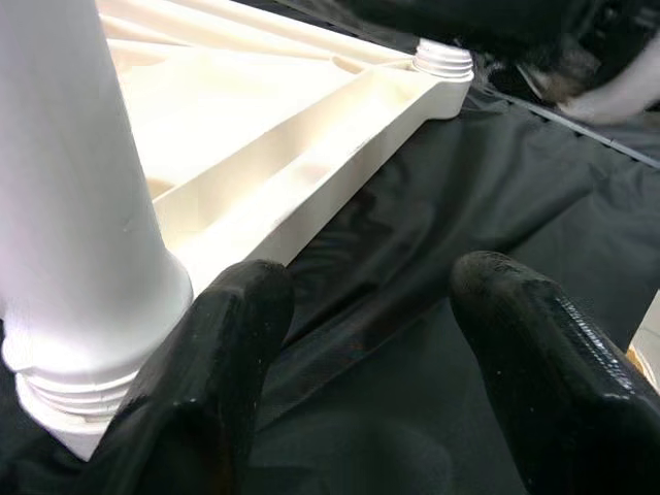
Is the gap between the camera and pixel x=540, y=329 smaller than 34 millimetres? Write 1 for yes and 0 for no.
0
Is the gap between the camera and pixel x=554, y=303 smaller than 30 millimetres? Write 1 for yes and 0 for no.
0
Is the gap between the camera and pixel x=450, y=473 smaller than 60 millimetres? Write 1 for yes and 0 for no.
0
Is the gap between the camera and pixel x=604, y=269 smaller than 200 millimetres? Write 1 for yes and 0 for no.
0
